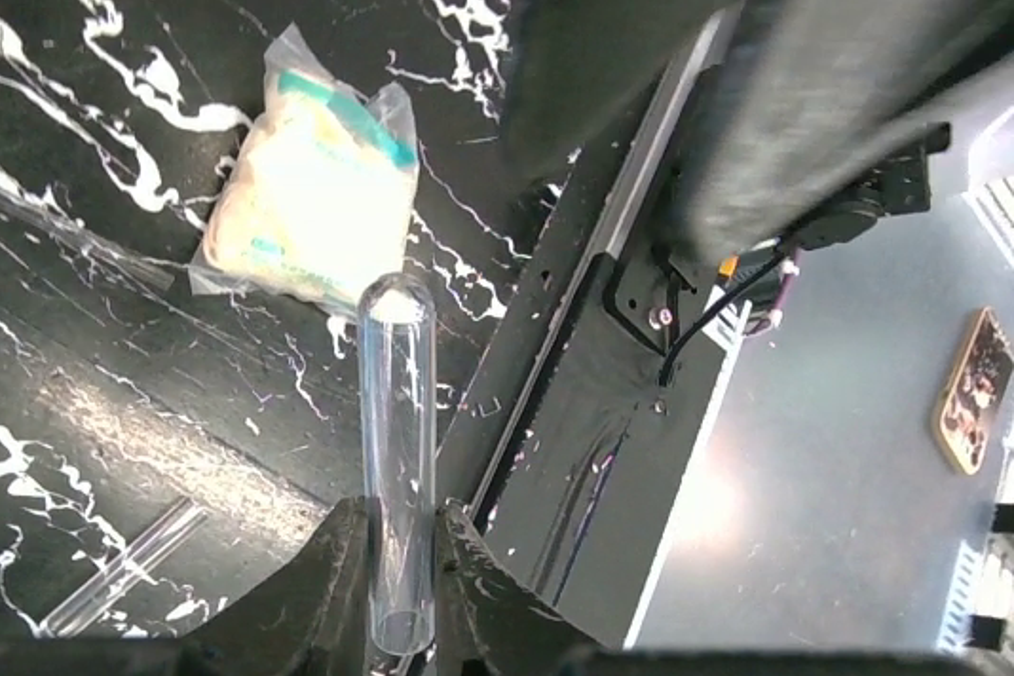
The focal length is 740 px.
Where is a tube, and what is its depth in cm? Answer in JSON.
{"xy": [395, 333], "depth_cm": 11.0}
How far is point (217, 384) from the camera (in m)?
0.320
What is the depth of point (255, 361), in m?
0.329
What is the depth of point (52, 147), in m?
0.290
